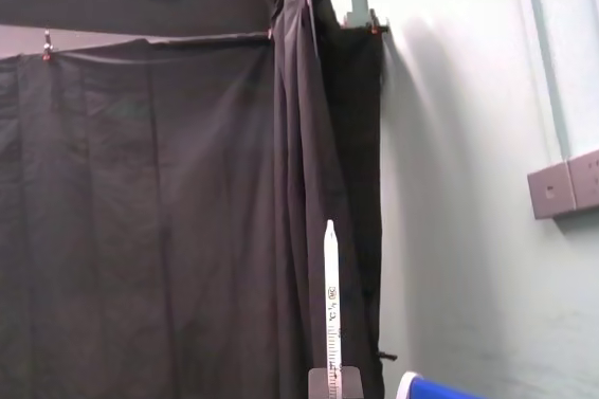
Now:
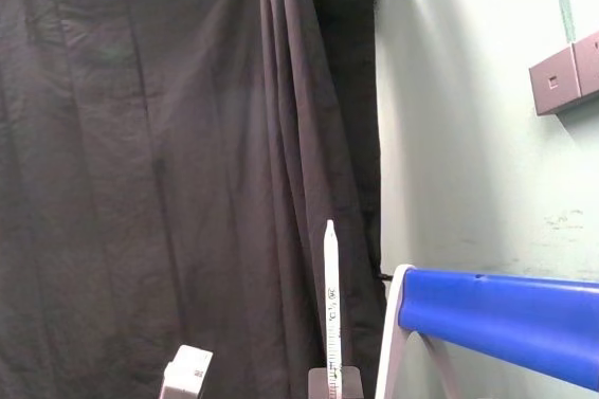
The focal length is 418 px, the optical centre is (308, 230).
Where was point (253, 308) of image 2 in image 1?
[249, 383]
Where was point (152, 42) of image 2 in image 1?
[169, 116]
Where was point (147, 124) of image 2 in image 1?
[157, 193]
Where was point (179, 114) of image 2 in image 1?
[189, 185]
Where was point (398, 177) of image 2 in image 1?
[398, 255]
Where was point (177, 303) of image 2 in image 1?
[171, 373]
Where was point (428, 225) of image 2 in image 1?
[426, 306]
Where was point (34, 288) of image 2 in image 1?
[26, 351]
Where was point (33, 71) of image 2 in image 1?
[52, 137]
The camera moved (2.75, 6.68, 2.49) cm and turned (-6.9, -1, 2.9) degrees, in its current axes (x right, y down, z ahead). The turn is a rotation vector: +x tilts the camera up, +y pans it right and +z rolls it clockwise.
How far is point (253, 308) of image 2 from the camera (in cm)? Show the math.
Same point in image 1: (249, 383)
Lens distortion: small
Without the rotation = (249, 383) rotated by (6.9, 1, -2.9) degrees = (265, 330)
Parallax in y = 330 - 308 = 22 px
Pixels from centre = 330 - 230 = 100 px
Depth = (focal length * move down - pixels from centre * move ahead) / parallax = (418 * 6.68 - 100 * 2.49) / 22 = (2792.24 - 249) / 22 = 2543.24 / 22 = 115.6 cm
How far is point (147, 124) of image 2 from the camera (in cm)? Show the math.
Same point in image 1: (157, 193)
Lens distortion: small
Without the rotation = (157, 193) rotated by (6.9, 1, -2.9) degrees = (160, 150)
Parallax in y = 150 - 124 = 26 px
Pixels from centre = 150 - 230 = -80 px
Depth = (focal length * move down - pixels from centre * move ahead) / parallax = (418 * 6.68 - (-80) * 2.49) / 26 = (2792.24 - (-199.2)) / 26 = 2991.44 / 26 = 115.1 cm
